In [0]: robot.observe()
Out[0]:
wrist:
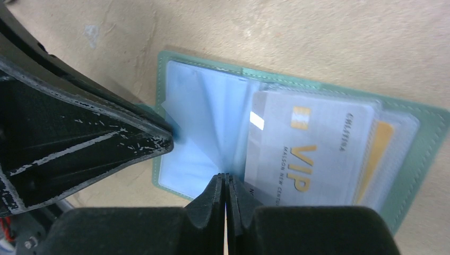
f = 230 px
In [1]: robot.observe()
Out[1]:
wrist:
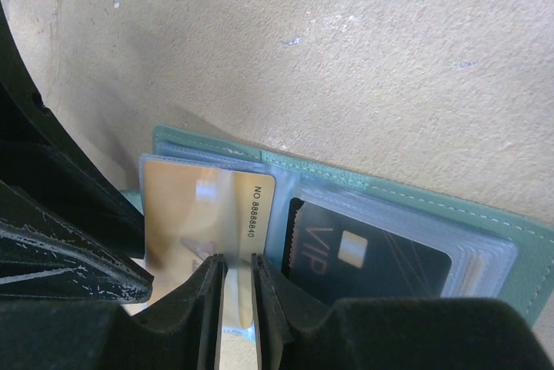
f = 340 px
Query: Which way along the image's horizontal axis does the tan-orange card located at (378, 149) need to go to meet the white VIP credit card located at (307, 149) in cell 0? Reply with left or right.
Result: left
